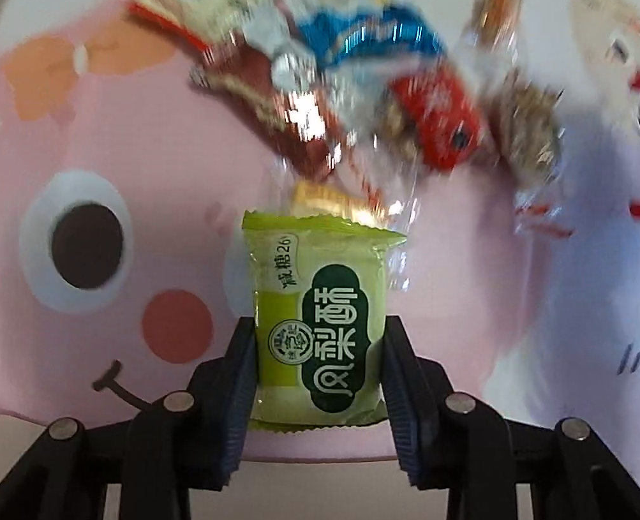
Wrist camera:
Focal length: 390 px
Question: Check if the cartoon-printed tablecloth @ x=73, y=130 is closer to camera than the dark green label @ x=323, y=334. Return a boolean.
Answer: false

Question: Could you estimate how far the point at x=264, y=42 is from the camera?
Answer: Somewhere near 16.4 cm.

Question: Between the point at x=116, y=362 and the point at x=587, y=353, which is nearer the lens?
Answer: That's the point at x=116, y=362.

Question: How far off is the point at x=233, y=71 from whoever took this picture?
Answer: Somewhere near 16.6 cm.

